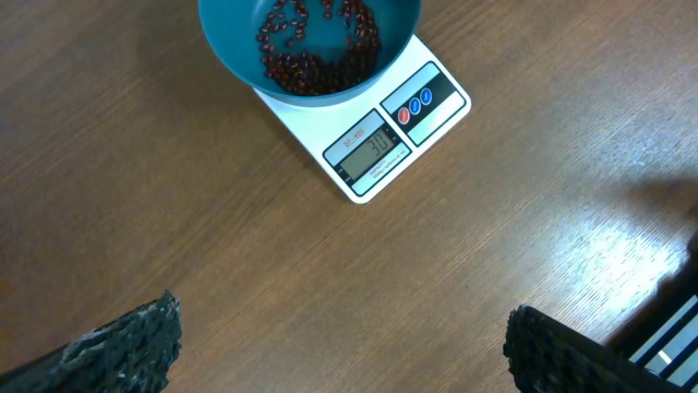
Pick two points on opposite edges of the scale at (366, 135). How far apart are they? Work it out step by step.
Physical span ≈ 15.3 cm
Opposite edges: (307, 150), (426, 46)
Span in pixels = √((426 - 307)² + (150 - 46)²) = 158 px
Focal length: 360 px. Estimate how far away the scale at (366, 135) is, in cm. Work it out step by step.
Depth = focal length · physical span / span in pixels = 360 · 15.3 / 158 = 34.9 cm
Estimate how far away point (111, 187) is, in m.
0.352
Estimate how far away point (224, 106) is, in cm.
36.1
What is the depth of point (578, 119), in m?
0.356
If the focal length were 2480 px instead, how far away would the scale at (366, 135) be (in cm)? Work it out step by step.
Depth = focal length · physical span / span in pixels = 2480 · 15.3 / 158 = 240.2 cm
